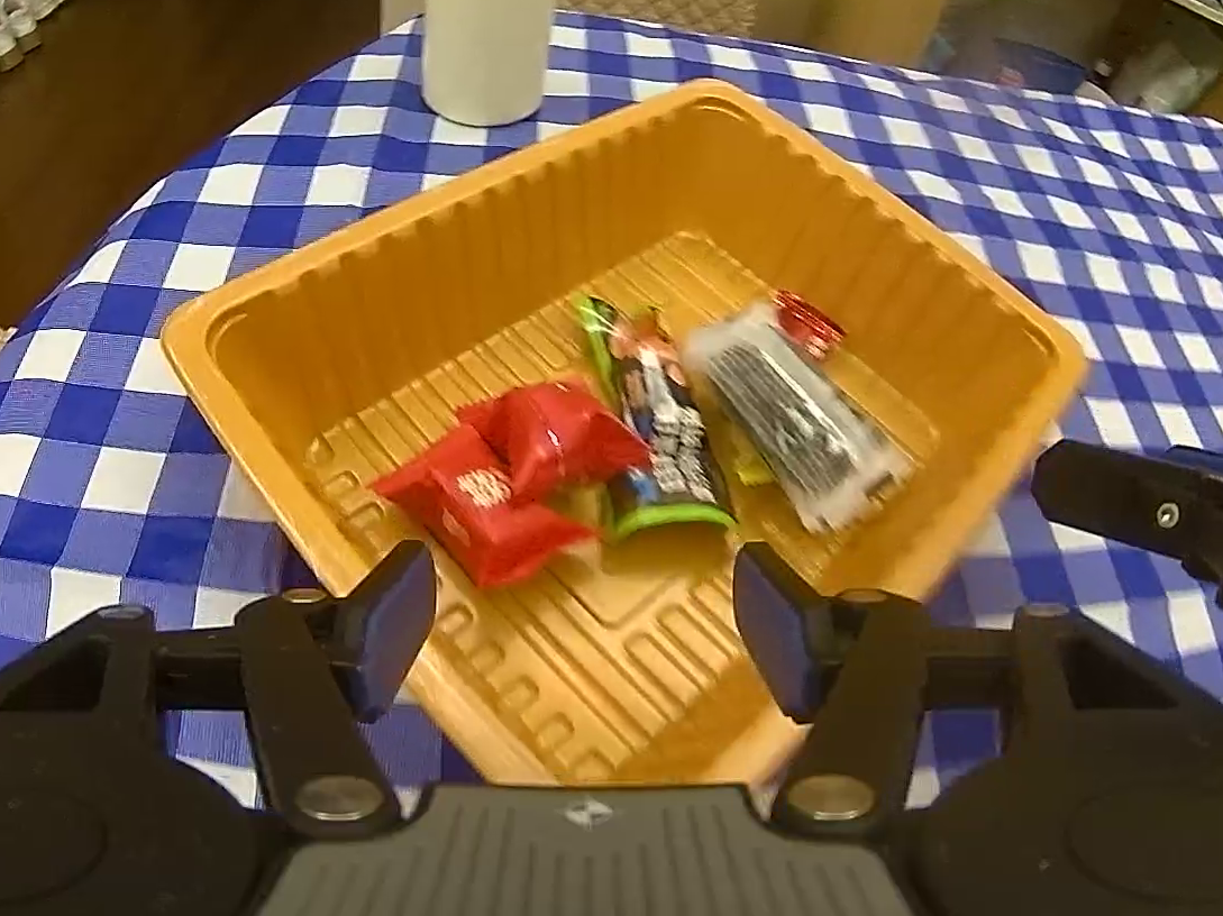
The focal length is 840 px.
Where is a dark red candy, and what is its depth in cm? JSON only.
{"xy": [454, 487], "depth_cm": 25.8}
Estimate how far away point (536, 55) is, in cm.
42.1
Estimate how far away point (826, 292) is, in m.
0.362
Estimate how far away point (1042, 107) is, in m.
0.574
